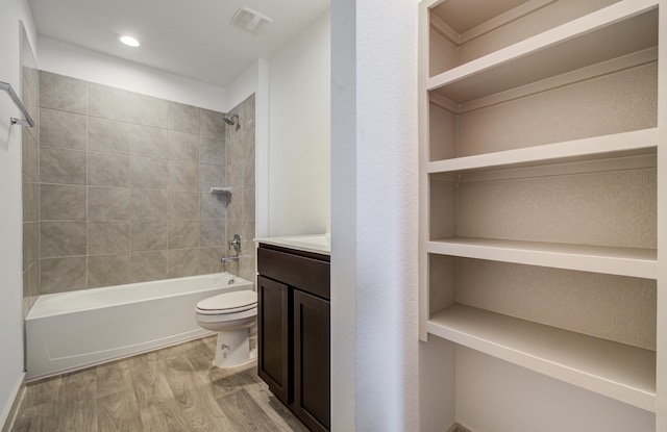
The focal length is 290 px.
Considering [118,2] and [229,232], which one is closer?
[118,2]

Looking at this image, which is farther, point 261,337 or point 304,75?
point 304,75

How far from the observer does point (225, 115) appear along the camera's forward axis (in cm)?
329

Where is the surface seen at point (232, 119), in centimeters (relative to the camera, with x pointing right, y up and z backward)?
(-110, 106, -313)

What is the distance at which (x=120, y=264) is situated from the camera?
2.70 m

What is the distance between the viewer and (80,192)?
8.27 ft

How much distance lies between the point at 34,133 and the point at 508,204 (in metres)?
3.20

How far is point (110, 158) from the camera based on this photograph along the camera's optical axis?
8.73 feet

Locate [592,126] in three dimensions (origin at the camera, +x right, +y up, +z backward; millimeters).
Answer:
(871, 301, -965)

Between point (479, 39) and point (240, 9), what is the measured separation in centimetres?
162

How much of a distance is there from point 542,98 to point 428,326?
952 millimetres

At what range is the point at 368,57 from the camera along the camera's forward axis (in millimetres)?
875

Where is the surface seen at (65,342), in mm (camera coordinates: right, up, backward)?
(-1894, -897, -2025)

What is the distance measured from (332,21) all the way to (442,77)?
423mm

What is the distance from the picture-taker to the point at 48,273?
238 centimetres

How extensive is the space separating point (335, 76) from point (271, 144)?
1.86 metres

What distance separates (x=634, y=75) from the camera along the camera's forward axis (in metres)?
0.89

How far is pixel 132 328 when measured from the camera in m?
2.29

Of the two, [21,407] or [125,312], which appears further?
[125,312]

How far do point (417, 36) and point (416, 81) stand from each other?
0.55ft

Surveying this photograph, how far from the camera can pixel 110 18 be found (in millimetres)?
2104

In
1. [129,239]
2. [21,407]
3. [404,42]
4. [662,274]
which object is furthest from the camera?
[129,239]

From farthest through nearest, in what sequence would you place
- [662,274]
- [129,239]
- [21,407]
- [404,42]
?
[129,239] → [21,407] → [404,42] → [662,274]
